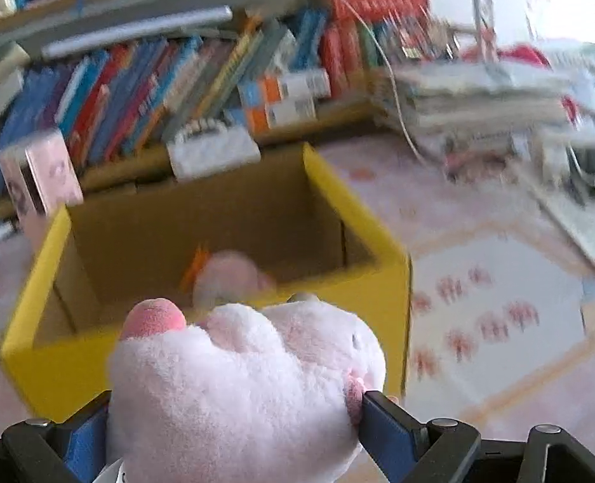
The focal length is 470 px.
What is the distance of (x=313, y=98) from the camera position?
78.7 centimetres

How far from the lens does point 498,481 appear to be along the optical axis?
7.8 cm

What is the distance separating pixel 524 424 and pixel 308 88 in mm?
636

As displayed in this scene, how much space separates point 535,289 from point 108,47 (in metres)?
0.688

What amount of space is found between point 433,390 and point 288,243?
21.6 centimetres

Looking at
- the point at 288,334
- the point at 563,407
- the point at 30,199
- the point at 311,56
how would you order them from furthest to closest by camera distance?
the point at 311,56 > the point at 30,199 > the point at 563,407 > the point at 288,334

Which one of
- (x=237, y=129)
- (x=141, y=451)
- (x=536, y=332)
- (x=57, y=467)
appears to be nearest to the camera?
(x=57, y=467)

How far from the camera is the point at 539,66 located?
690 mm

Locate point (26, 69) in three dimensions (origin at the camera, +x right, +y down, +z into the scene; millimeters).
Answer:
(-426, -292, 645)

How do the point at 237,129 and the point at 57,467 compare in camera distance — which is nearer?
the point at 57,467

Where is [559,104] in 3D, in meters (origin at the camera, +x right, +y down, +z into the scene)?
(0.402, -0.214, 0.626)

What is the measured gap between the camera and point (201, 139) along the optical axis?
2.277 feet

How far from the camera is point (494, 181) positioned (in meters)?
0.597

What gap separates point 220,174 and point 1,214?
0.462 meters

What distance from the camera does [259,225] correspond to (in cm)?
45.9

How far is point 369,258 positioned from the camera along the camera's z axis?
32.1cm

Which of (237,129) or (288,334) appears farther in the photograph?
(237,129)

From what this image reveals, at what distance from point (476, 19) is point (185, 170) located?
0.607 m

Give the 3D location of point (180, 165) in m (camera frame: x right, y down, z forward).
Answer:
(-0.163, -0.109, 0.654)

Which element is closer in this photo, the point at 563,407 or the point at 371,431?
the point at 371,431

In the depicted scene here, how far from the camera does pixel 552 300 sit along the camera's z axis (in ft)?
1.278

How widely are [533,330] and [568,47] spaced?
127.4 cm

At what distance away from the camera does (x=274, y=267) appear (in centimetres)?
48.2
